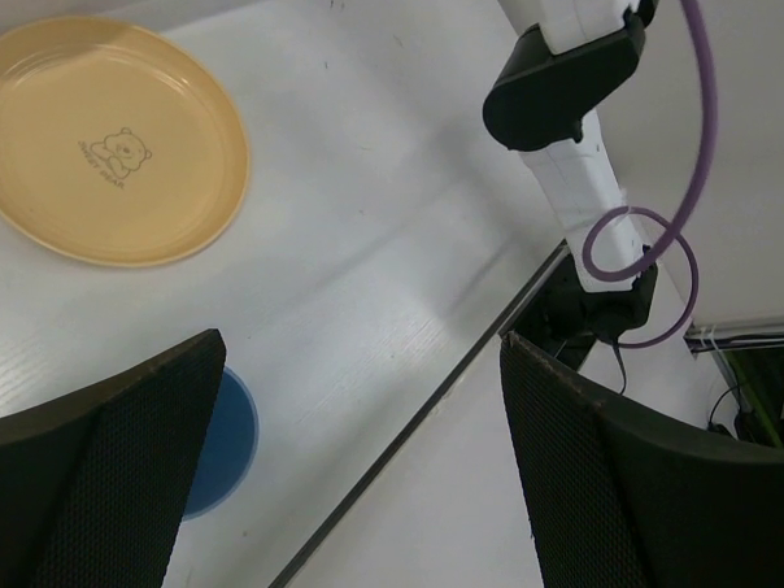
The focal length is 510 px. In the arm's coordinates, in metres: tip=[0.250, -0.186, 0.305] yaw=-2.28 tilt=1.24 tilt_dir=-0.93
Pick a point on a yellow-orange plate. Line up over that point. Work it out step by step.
Yellow-orange plate: at (100, 140)
Where the gripper would land: (164, 395)
Error right in the picture ≈ -0.073 m
Error up in the picture ≈ 0.188 m
Picture right, in the arm's axes = (cos(yaw), sin(yaw)) = (cos(-2.28), sin(-2.28)) = (-0.651, -0.759)
Picture up, in the arm's axes = (-sin(yaw), cos(yaw)) = (0.759, -0.651)
Move = error right × picture right + error up × picture up = -0.073 × (-0.651, -0.759) + 0.188 × (0.759, -0.651) = (0.190, -0.067) m
New position = tip + move = (0.250, -0.186) + (0.190, -0.067) = (0.440, -0.253) m
Distance to move = √(0.190² + (-0.067)²) = 0.201 m
Already lined up (within 0.02 m)? 0.201 ≥ 0.02, so no
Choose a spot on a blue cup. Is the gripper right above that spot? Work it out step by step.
Blue cup: at (232, 435)
Where the gripper would land: (164, 395)
Error right in the picture ≈ 0.023 m
Error up in the picture ≈ -0.028 m
Picture right, in the arm's axes = (cos(yaw), sin(yaw)) = (cos(-2.28), sin(-2.28)) = (-0.651, -0.759)
Picture up, in the arm's axes = (-sin(yaw), cos(yaw)) = (0.759, -0.651)
Move = error right × picture right + error up × picture up = 0.023 × (-0.651, -0.759) + (-0.028) × (0.759, -0.651) = (-0.036, 0.001) m
New position = tip + move = (0.250, -0.186) + (-0.036, 0.001) = (0.214, -0.185) m
Distance to move = √((-0.036)² + 0.001²) = 0.036 m
Lined up (within 0.02 m)? 0.036 ≥ 0.02, so no
